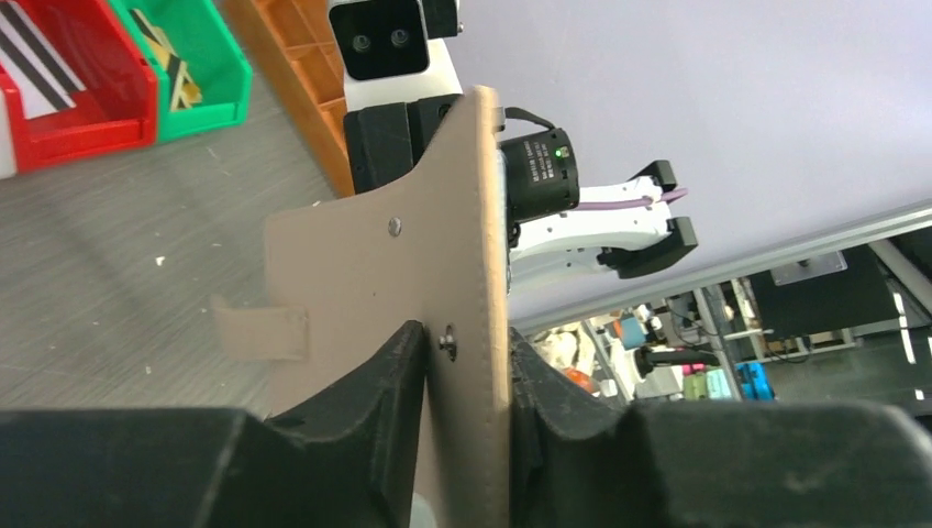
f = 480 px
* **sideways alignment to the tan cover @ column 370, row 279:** 0.03 m to the left
